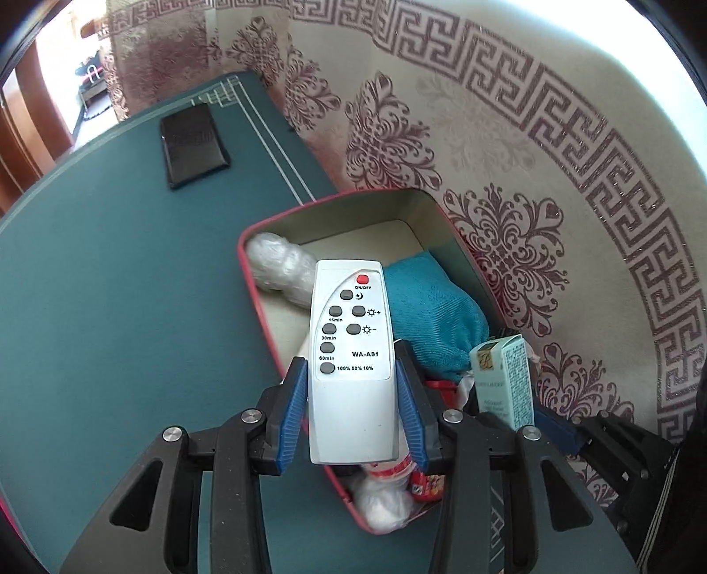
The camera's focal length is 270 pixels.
Question: depth check: the teal cloth located at (423, 309) vs the black phone located at (191, 144), which is farther
1) the teal cloth
2) the black phone
Answer: 2)

Question: Check which of the red box located at (353, 201) and the white remote control located at (351, 348) is farther from the camera.
1) the white remote control
2) the red box
Answer: 2)

Question: Tell me the distance between the black phone located at (191, 144) and the patterned curtain located at (530, 154).
1) 668 mm
2) 326 mm
Answer: 2)

Question: How far apart, point to point, are the teal cloth located at (423, 309) and the white remote control located at (351, 348)?
1) 117 mm
2) 82 mm
Answer: 2)

